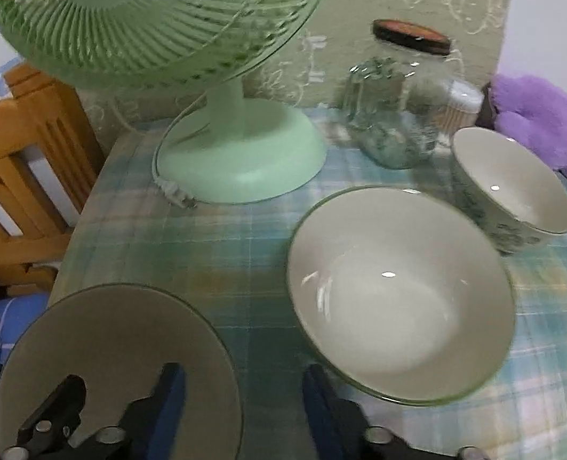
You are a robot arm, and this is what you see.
Tell me how far it is between the large grey bowl seen at [118, 351] and the medium cream bowl seen at [400, 292]. (in metres) Just the number.
0.167
Please give distance of the smaller patterned bowl seen at [512, 186] from the surface at [249, 330]. (in metres) Just the number.
0.270
How far is the surface at [116, 320] away from the surface at [183, 88] in metres? Just the number.
0.149
The surface at [384, 101] from the surface at [72, 457], distance in metres? Just the number.
0.308
Tell me the distance from the viewpoint to the medium cream bowl seen at [400, 292]. (in metres) Just the number.
0.196
What's the camera's distance to the surface at [249, 330] in metres? Just the number.
0.200
